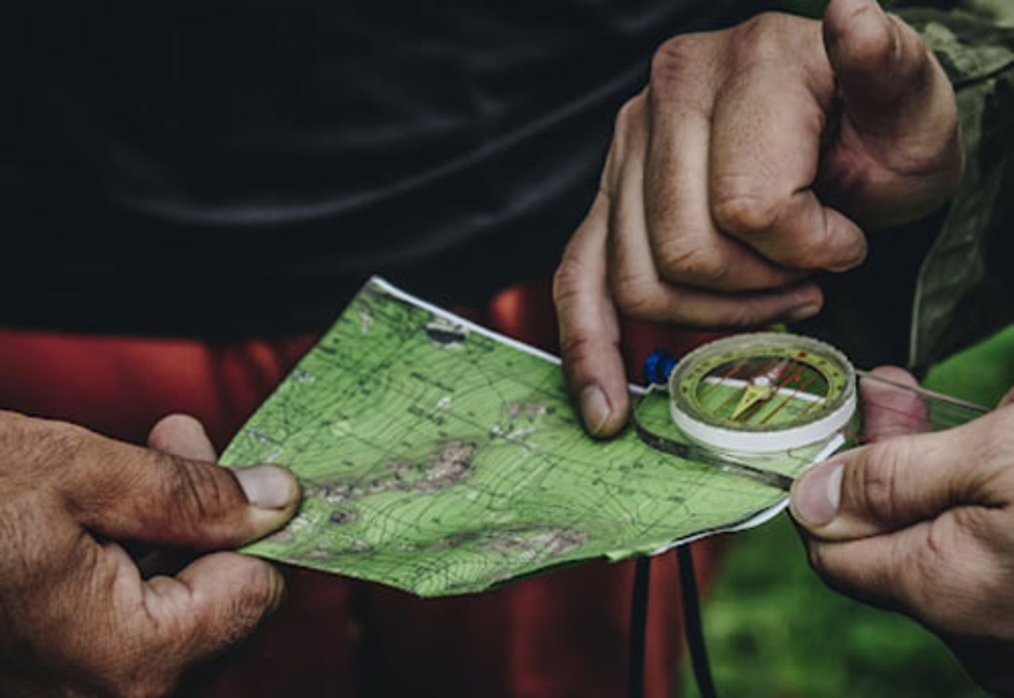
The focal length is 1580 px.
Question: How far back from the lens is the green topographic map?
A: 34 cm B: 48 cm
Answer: B

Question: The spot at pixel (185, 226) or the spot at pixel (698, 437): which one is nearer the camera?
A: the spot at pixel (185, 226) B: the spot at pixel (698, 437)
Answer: B

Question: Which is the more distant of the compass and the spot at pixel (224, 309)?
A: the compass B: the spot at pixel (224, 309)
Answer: B

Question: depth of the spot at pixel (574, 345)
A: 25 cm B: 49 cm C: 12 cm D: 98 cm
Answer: B

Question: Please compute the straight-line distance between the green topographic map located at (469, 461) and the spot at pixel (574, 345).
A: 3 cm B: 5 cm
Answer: B

